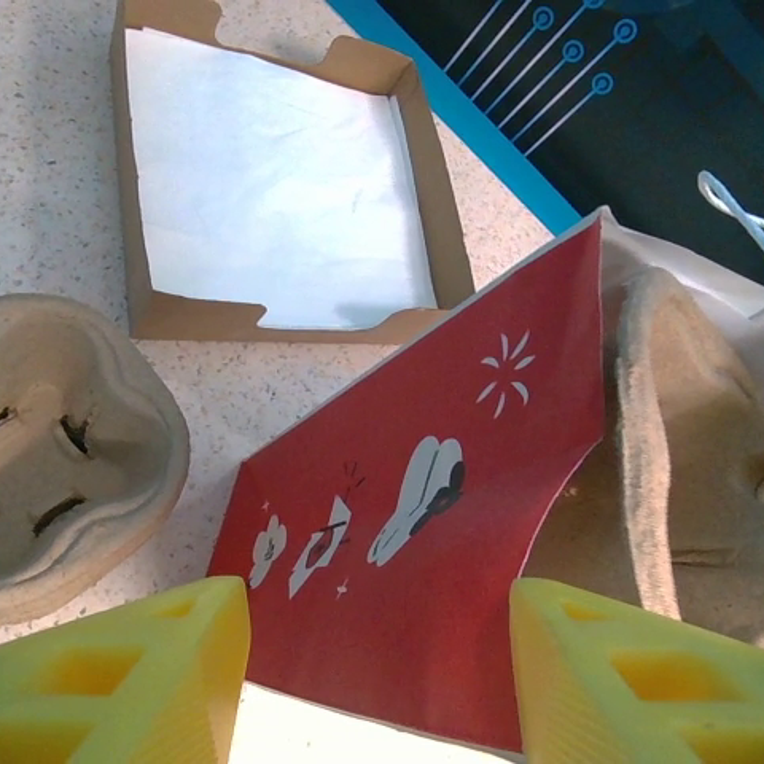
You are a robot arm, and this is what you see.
What distance along the pointing axis separates the jaws from the shallow cardboard box seen at (358, 64), in millimetres?

441 mm

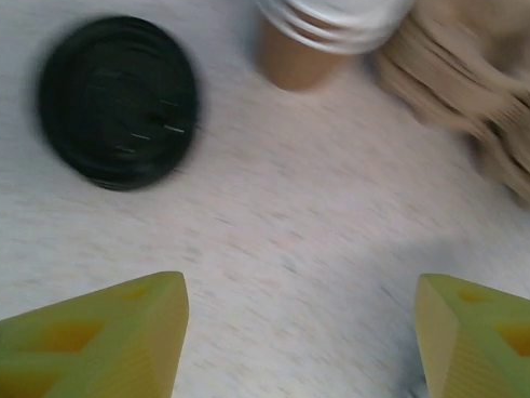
What distance along the pointing axis separates the jaws from the black lid seen at (118, 92), in millimetres?

165 mm

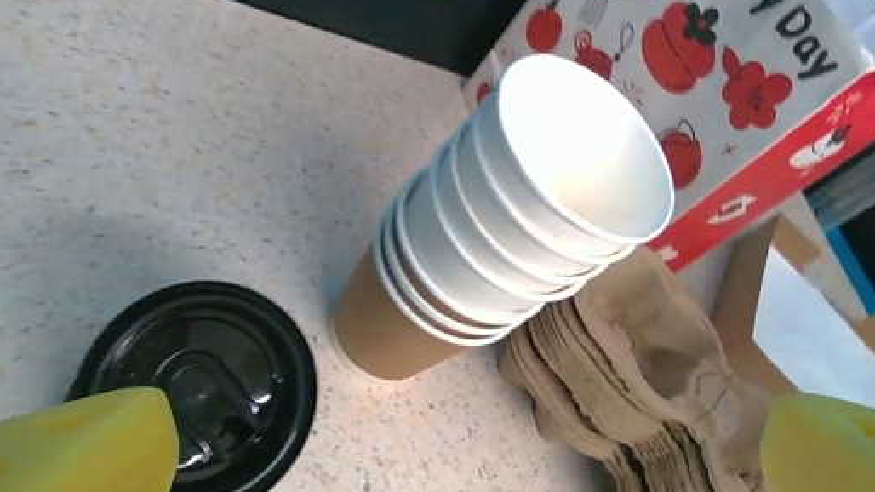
What distance along the pointing axis separates the jaws from the black lid seen at (228, 360), in millimetres?

145 mm

